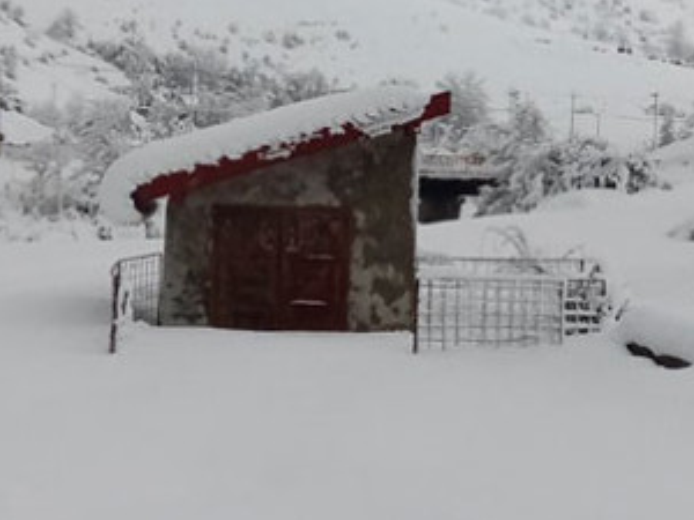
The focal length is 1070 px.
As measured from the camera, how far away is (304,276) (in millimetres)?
15430

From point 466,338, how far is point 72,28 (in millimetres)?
70860

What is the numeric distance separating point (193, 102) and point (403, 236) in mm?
46855

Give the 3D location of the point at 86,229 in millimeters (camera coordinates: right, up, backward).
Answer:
(-8724, 1014, -36154)

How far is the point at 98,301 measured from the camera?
719 inches

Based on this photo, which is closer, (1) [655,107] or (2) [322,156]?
(2) [322,156]

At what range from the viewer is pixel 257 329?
15447mm

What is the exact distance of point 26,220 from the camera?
119 ft

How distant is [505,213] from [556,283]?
26.7 m

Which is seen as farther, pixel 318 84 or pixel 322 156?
pixel 318 84

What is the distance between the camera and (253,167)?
1511 cm

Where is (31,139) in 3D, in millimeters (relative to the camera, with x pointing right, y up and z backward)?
(-15054, 5745, -51357)

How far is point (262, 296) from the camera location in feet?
50.7

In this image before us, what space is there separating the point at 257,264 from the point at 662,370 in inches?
254

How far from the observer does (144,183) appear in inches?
593

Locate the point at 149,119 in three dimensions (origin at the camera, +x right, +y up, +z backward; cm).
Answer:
(-1080, 771, -5856)

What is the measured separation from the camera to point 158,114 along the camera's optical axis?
57467 mm

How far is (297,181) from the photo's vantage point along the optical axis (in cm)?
1546

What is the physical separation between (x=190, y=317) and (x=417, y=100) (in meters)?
4.53

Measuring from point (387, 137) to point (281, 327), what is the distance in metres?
3.13

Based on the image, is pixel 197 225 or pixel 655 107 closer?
pixel 197 225
